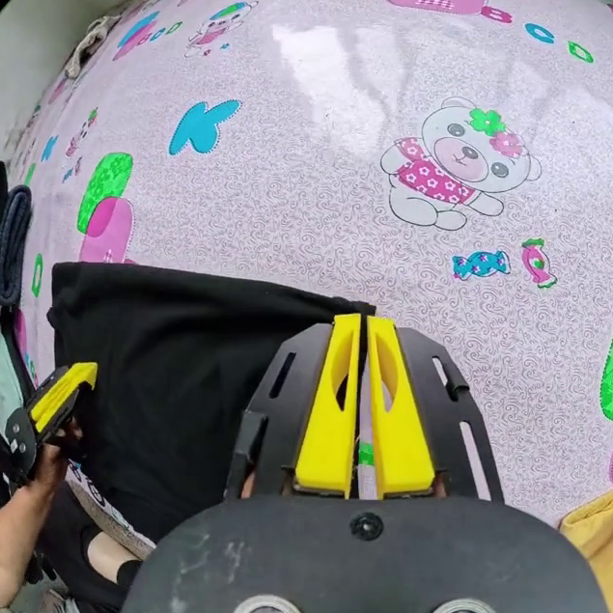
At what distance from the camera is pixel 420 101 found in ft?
1.062

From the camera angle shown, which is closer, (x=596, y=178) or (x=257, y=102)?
(x=596, y=178)

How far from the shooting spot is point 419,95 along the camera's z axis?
324mm

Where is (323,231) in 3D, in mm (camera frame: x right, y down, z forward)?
(21, -102, 365)

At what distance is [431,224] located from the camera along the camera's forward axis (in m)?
0.317

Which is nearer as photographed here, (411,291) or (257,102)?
(411,291)

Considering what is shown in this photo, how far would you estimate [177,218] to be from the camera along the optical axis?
458 millimetres

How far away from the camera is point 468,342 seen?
296 millimetres

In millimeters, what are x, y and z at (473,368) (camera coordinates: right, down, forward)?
(208, 79, 294)

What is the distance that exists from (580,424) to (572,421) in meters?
0.019

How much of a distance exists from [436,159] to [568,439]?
45.4 cm

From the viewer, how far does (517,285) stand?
27.6 centimetres

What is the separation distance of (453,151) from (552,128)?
19.0 centimetres

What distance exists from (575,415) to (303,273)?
448mm

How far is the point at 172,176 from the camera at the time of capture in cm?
47.3

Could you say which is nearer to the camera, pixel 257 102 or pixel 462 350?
pixel 462 350

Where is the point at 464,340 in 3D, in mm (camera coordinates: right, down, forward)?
(195, 42, 298)

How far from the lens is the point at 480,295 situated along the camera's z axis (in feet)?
0.964

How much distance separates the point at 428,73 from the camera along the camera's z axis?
31.9 centimetres

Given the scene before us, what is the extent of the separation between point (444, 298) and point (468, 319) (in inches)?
1.60

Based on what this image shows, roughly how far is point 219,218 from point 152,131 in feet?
1.153
